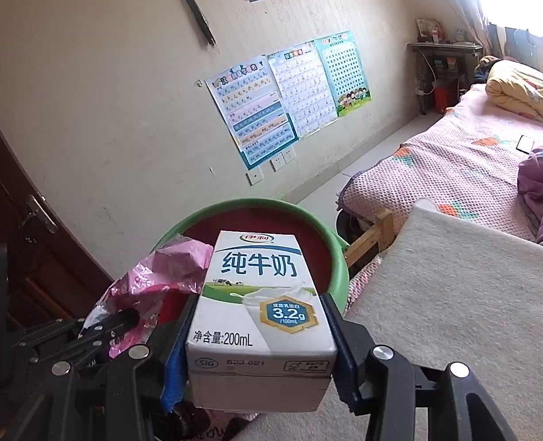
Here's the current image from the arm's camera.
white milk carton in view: Yes.
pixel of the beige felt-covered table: x=480, y=312
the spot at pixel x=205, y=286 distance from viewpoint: 108 millimetres.
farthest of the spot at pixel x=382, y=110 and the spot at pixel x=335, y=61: The spot at pixel x=382, y=110.
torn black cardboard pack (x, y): Torn black cardboard pack not visible.
